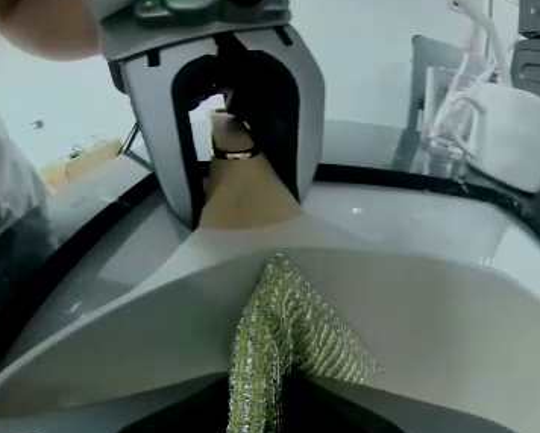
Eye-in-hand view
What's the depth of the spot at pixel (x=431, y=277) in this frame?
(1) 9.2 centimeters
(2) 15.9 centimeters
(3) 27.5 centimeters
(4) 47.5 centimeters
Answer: (1) 9.2 centimeters
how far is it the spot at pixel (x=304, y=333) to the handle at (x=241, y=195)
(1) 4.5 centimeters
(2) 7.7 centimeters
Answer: (2) 7.7 centimeters
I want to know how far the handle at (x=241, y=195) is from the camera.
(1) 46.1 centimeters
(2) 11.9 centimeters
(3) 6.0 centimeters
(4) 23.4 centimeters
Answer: (2) 11.9 centimeters
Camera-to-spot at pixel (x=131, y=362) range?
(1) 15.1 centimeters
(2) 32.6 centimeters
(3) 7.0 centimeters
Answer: (3) 7.0 centimeters
